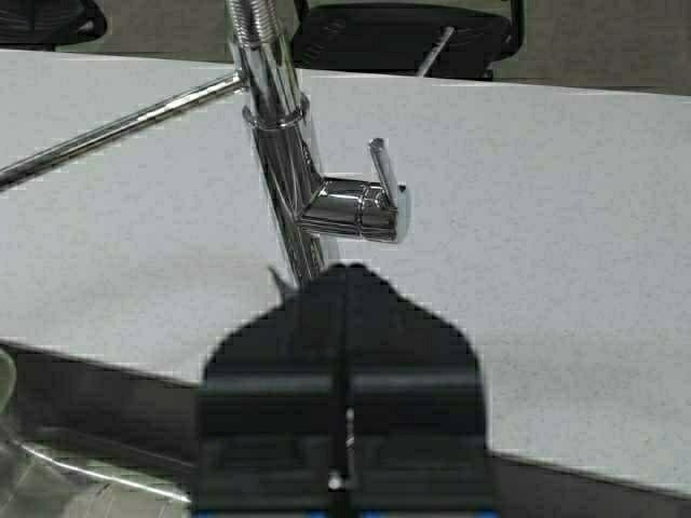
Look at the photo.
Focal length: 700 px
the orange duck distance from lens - orange duck not visible
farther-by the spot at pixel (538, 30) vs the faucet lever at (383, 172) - 89.5 inches
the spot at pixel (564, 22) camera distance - 105.4 inches
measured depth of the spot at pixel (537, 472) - 20.1 inches
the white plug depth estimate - no white plug visible
